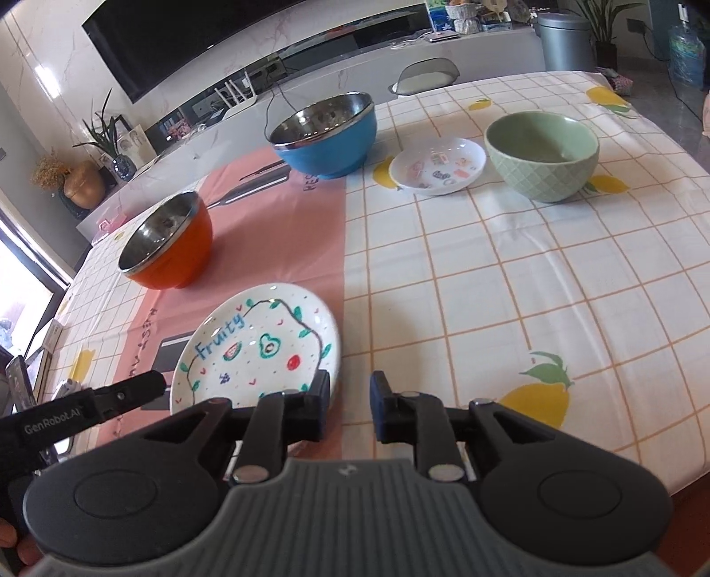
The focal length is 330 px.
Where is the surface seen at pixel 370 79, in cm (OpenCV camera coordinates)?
(9.1, -96.2, 123.2)

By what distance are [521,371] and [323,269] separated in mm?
175

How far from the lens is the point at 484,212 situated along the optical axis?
0.821 ft

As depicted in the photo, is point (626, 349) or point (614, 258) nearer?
point (626, 349)

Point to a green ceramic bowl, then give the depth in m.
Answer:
[542, 153], 0.241 m

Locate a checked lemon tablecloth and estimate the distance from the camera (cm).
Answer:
(510,289), 20.1 cm

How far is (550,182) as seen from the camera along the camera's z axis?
19.3cm

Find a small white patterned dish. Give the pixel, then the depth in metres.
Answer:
(439,171), 0.299 metres

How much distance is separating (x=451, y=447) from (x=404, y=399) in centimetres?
2.9

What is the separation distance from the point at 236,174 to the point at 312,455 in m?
0.47

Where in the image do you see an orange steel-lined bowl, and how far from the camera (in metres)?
[169,240], 0.290 metres

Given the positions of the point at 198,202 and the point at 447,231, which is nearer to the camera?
the point at 447,231

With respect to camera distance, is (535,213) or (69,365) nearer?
(535,213)

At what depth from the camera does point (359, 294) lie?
0.813ft

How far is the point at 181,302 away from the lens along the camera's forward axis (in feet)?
1.10

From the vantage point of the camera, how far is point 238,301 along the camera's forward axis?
0.26 m

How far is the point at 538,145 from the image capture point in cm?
24.0

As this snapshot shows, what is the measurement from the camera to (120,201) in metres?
1.71

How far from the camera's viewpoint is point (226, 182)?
1.643 ft

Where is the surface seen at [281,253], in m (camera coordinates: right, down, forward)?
(-0.065, -0.044, 0.315)

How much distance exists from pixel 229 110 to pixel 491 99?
1.51 metres
